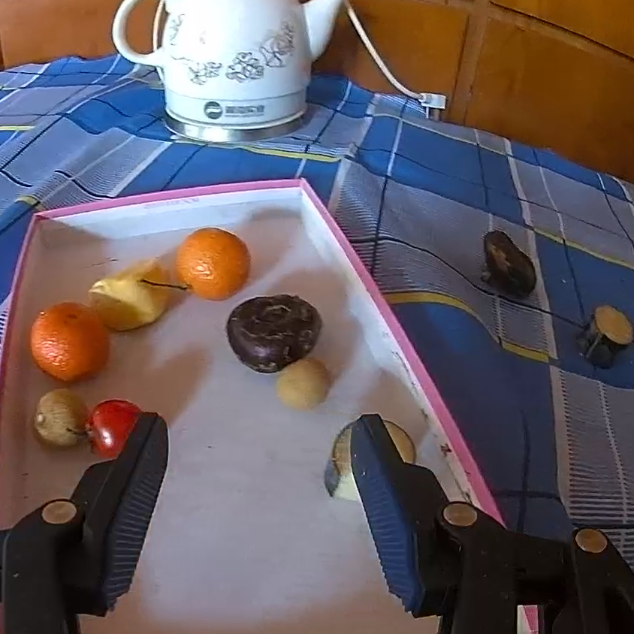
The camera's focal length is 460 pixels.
Planning a pinch grasp on the small tan fruit at (x=303, y=384): how wide is it?
1.0 in

Find the distance between the red fruit at (x=113, y=425) and the camera.
7.0 in

Find the distance between the white kettle and the camera.
14.1 in

What is the depth value of the blue checked cloth?
7.7 in

Okay, the pink-rimmed tray versus the dark round fruit at (x=273, y=333): which one's closer to the camera?
The pink-rimmed tray

How far away from the viewer does the small tan fruit at (x=303, y=384) sit?
7.9 in

